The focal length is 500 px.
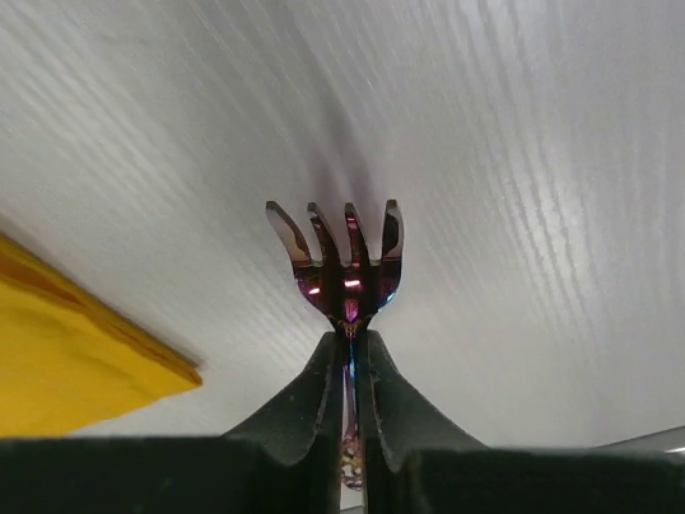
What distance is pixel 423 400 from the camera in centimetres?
9.3

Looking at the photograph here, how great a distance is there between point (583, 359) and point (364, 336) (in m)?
0.10

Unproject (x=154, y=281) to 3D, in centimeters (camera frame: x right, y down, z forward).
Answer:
(-5.1, 0.7, 13.7)

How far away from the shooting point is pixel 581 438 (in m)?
0.24

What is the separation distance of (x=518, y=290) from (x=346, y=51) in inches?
3.58

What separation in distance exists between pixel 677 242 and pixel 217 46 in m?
0.13

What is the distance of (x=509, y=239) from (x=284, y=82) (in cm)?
7.3

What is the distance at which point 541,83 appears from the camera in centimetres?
10.2

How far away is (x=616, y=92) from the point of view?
0.10m

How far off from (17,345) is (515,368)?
16.3cm

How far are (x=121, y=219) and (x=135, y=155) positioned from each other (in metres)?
0.02

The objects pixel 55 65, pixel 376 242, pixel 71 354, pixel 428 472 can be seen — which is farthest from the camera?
pixel 71 354

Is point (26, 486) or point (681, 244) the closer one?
point (26, 486)

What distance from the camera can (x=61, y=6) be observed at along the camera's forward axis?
0.285ft

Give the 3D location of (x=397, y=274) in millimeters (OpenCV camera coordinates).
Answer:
(14, 4, 121)

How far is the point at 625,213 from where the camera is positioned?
0.423 feet

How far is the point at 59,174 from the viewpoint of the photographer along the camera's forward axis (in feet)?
0.36

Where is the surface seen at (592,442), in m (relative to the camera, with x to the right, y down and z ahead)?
(0.126, 0.093, 0.241)

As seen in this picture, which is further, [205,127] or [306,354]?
[306,354]

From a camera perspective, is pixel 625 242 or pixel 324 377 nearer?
pixel 324 377

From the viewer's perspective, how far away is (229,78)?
9.7 cm

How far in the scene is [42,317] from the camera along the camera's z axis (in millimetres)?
139

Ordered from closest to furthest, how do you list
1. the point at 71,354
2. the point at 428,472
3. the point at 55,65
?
1. the point at 428,472
2. the point at 55,65
3. the point at 71,354
